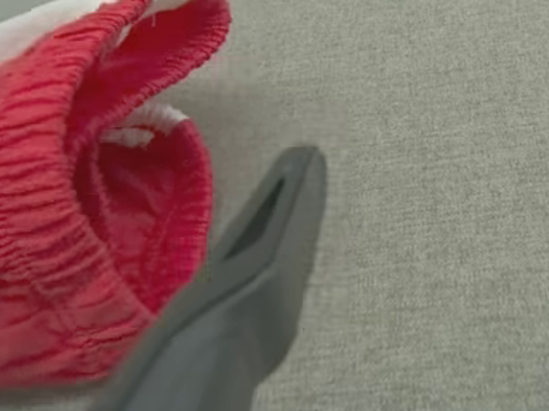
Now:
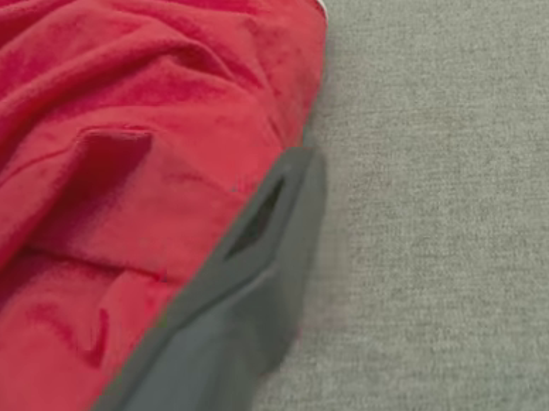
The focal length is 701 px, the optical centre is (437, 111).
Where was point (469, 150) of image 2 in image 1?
[446, 184]
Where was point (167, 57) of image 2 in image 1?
moved
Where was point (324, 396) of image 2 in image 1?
out of view
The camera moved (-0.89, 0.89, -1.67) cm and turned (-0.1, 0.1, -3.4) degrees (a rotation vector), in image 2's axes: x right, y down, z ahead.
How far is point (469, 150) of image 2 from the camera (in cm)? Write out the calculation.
Same point in image 1: (446, 184)
Lens distortion: small
Without the rotation = (446, 184) rotated by (0.1, -0.1, 3.4) degrees = (440, 183)
Parallax in y = 183 - 150 = 33 px
Pixels from centre = 183 - 111 = 72 px
Depth = (focal length * move down - pixels from centre * move ahead) / parallax = (701 * 0.89 - 72 * (-1.67)) / 33 = (623.89 - (-120.24)) / 33 = 744.13 / 33 = 22.5 cm
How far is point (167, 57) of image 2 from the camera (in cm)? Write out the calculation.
Same point in image 1: it moved, so can't triangulate
Estimated depth ~ 18.9 cm
